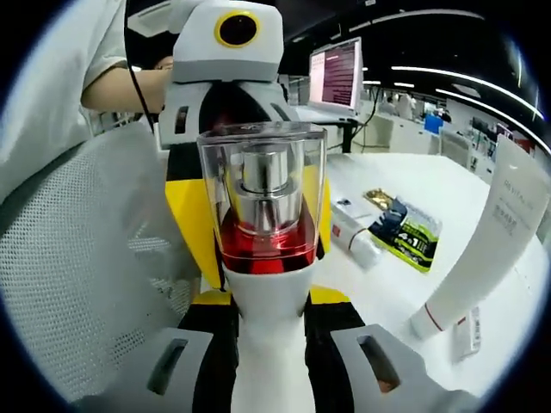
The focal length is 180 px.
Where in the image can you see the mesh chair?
(77,284)

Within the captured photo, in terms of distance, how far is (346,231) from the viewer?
21.8 centimetres

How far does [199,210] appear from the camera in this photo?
0.250ft

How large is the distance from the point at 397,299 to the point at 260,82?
0.251 m

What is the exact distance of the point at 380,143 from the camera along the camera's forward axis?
10.419ft

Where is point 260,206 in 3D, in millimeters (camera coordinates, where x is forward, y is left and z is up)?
(58, 4, 0)

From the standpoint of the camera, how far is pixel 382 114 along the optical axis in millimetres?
2708

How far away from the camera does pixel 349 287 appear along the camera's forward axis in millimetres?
176

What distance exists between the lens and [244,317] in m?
0.082

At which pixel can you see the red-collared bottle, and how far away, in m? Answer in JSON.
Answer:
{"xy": [263, 214], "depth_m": 0.059}

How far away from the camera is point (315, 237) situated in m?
0.068

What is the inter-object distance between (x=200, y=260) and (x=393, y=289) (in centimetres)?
20.7

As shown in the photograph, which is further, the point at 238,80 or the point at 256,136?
the point at 238,80

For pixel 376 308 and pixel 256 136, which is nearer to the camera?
pixel 256 136

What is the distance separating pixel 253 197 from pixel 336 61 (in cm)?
61.7

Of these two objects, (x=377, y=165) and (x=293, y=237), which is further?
(x=377, y=165)

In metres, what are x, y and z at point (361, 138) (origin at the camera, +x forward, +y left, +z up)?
(3.197, -1.802, 1.407)

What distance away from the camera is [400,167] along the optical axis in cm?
47.2

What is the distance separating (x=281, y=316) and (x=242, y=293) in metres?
0.024
